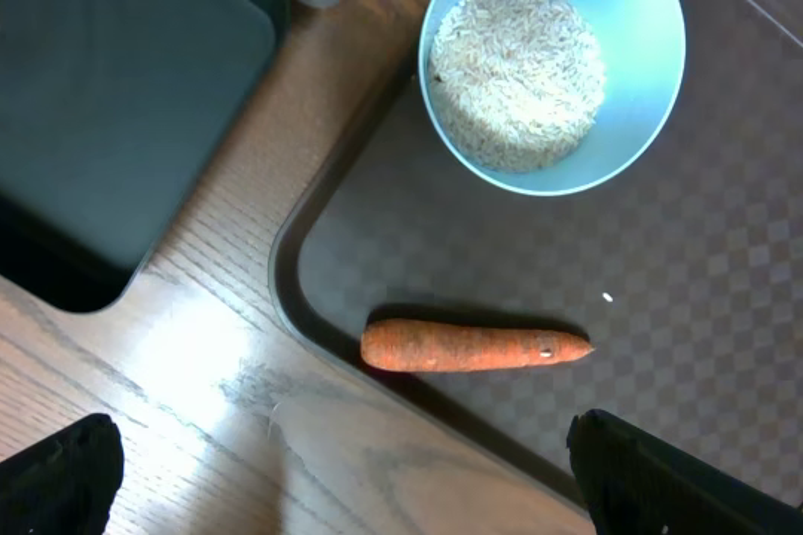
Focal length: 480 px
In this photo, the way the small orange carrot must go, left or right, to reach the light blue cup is right.
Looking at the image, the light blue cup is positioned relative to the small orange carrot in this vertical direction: up.
